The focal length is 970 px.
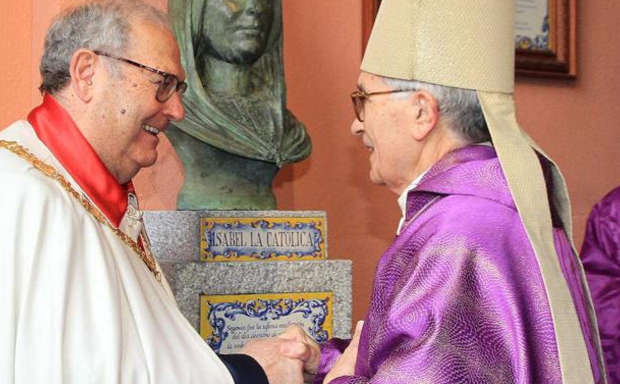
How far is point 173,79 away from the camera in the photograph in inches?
85.6

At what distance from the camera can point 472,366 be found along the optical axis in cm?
173

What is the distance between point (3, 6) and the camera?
11.0ft

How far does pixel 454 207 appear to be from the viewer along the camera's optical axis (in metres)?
1.84

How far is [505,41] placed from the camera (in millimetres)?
1987

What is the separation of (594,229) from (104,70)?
2546mm

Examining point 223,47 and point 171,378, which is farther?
point 223,47

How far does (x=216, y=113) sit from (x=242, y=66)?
19cm

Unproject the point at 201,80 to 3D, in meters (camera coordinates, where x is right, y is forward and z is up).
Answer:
(-0.33, 2.95, 0.34)

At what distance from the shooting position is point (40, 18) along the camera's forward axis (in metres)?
3.33

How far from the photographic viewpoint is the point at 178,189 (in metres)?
3.42

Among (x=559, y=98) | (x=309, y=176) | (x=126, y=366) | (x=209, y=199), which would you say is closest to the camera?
(x=126, y=366)

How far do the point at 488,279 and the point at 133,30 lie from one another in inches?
37.1

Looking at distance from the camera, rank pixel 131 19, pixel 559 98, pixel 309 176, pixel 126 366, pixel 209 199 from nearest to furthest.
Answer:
1. pixel 126 366
2. pixel 131 19
3. pixel 209 199
4. pixel 309 176
5. pixel 559 98

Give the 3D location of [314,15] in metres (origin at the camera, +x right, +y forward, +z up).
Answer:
(0.02, 4.02, 0.73)

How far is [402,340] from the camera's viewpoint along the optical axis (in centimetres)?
177

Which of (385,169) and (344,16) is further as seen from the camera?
(344,16)

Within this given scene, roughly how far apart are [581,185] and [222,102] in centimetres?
258

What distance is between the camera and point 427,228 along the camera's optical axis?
6.08 ft

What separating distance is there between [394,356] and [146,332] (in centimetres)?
49

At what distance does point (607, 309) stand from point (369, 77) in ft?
6.80

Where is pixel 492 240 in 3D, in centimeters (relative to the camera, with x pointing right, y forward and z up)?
(33, 180, -9)

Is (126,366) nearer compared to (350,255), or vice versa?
(126,366)
